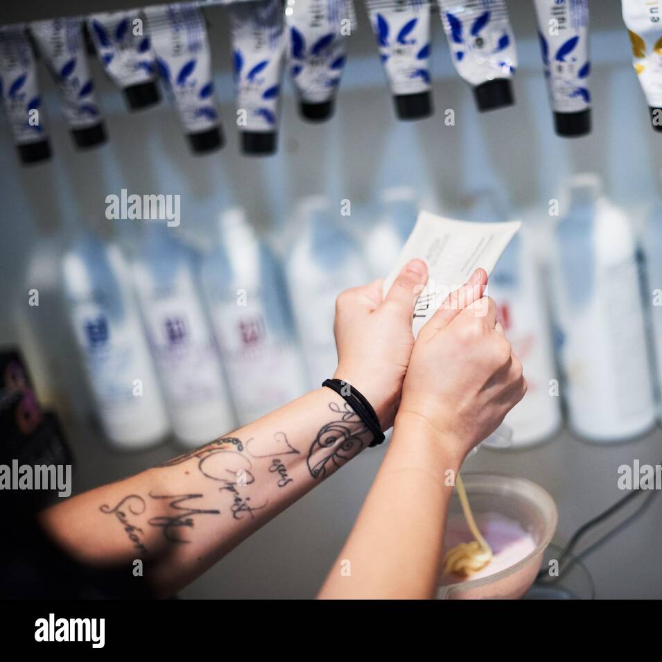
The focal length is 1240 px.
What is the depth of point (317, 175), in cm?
121.3
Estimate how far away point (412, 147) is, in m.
1.190
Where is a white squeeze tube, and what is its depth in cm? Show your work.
Position in the image: (453, 267)
Endpoints: (445, 218), (495, 445)
Size in the image = sqrt((495 - 445)^2 + (445 - 218)^2) = 232 px
Physical size: about 19.1 cm
Distance from the camera = focal length * physical size / size in the image = 1240 * 19.1 / 232 = 102.1 cm
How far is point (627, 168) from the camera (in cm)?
116.5
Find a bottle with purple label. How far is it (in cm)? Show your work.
Position in the image: (180, 337)
Endpoints: (152, 222), (207, 439)
Size in the image = sqrt((207 - 152)^2 + (439 - 222)^2) = 224 px
Physical size: about 22.0 cm
Distance from the camera = focal length * physical size / size in the image = 1240 * 22.0 / 224 = 121.8 cm
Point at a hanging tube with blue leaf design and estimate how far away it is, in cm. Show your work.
Position in the image: (71, 77)
Endpoints: (53, 19), (93, 146)
Size in the image = sqrt((93 - 53)^2 + (146 - 19)^2) = 133 px
Physical size: about 11.8 cm
Distance from the camera = focal length * physical size / size in the image = 1240 * 11.8 / 133 = 110.0 cm
